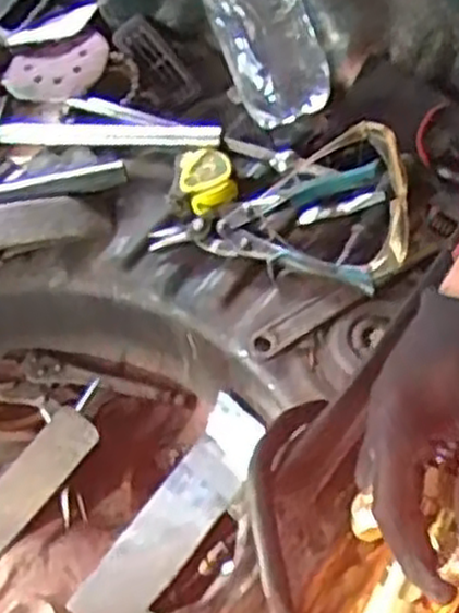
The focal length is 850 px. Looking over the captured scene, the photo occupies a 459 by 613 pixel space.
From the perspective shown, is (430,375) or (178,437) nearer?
(430,375)

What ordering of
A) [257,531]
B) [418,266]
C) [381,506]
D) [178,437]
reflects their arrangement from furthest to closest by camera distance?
[178,437], [418,266], [257,531], [381,506]

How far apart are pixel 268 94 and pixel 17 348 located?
0.401 metres

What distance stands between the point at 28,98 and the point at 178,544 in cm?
51.9

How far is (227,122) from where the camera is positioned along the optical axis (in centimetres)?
96.6

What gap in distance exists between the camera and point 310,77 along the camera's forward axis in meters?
0.904

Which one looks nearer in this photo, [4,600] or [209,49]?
[4,600]

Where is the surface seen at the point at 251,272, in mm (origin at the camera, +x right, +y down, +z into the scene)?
(22, -35, 853)

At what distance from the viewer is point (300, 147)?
2.922ft

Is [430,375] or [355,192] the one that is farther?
[355,192]

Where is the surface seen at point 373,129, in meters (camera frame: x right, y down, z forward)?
(0.143, -0.176, 0.840)

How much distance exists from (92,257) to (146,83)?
23.0cm

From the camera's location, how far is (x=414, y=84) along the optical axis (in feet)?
2.991

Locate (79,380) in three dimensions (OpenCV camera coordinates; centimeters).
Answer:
(-17.0, 8.3, 96.2)

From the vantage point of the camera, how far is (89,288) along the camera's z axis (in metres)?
0.888

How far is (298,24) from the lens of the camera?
0.930m

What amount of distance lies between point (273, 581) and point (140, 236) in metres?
0.495

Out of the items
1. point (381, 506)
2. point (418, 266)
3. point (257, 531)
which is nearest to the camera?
point (381, 506)

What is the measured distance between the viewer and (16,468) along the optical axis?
0.887 m

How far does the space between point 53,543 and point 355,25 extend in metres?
0.637

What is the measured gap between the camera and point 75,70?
95.9cm

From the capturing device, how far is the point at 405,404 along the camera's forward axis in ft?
1.315

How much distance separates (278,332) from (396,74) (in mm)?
329
